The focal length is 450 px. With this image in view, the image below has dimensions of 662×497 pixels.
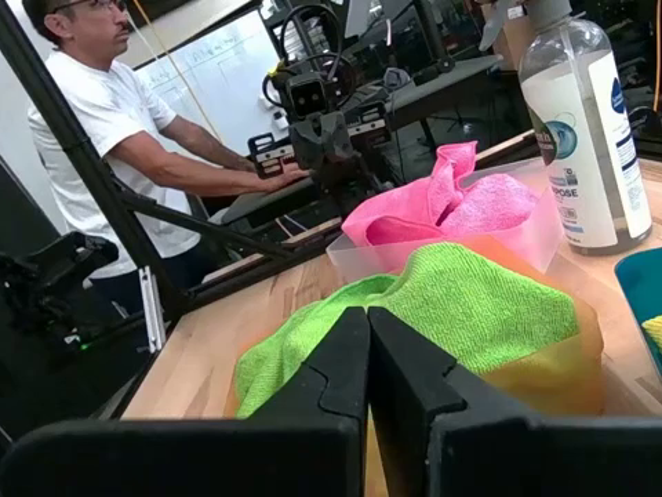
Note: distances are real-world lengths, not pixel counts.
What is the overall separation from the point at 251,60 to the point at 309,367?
385.5 centimetres

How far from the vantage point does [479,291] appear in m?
0.263

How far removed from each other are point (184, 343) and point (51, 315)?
0.316 metres

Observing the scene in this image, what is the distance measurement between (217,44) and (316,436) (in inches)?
155.10

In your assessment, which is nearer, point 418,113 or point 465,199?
point 465,199

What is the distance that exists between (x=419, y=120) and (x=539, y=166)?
0.537 m

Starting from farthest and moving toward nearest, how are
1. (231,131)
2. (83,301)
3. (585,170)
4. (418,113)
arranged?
(231,131)
(418,113)
(83,301)
(585,170)

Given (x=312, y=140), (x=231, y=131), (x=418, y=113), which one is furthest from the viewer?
(x=231, y=131)

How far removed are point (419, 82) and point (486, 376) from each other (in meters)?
1.131

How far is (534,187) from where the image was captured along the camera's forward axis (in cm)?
62.2

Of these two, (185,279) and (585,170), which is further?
(185,279)

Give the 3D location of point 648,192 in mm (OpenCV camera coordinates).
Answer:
(355, -62, 500)

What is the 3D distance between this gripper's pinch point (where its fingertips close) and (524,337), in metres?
0.183

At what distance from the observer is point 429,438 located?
61mm

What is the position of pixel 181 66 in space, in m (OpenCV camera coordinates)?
(-1.169, -1.415, 3.491)

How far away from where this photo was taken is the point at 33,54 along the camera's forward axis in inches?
26.99

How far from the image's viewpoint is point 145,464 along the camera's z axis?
0.036m

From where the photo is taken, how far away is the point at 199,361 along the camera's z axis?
1.989 feet

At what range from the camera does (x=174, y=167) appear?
1002 mm

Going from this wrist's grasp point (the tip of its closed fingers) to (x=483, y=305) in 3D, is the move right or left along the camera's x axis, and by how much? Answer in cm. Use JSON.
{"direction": "right", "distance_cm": 7.8}

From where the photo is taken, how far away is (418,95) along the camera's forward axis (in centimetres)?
110.7

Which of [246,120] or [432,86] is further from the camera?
[246,120]

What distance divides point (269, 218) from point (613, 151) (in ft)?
2.956

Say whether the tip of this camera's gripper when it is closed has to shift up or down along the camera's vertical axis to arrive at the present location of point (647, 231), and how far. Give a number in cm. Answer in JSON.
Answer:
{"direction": "up", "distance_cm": 3.5}

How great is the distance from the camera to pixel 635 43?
7.924 ft

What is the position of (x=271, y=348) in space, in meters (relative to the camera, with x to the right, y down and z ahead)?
(-0.046, 0.076, 0.341)

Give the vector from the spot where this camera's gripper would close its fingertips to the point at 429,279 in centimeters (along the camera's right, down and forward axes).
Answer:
(4.8, -0.1, 15.7)
